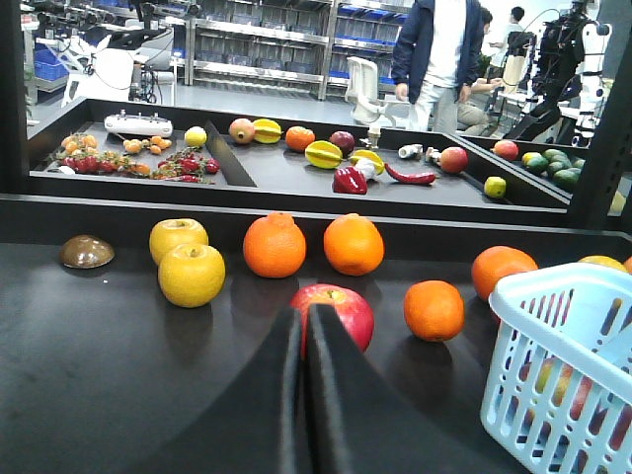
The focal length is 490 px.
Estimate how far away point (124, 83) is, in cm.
307.2
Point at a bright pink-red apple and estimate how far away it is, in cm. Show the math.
Location: (452, 162)
Edges: (453, 147), (453, 173)
Apparent size = 173 − 147 = 26 px
True size ≈ 7.5 cm
Depth = focal length × true size ÷ apparent size = 490 × 7.5 ÷ 26 = 141.3 cm
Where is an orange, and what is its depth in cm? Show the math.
Location: (275, 244)
Edges: (274, 212), (274, 277)
Apparent size = 277 − 212 = 65 px
True size ≈ 9.6 cm
Depth = focal length × true size ÷ apparent size = 490 × 9.6 ÷ 65 = 72.4 cm
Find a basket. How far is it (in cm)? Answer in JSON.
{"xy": [556, 407], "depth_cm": 40.9}
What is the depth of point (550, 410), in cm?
41.2
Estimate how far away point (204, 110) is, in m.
1.477
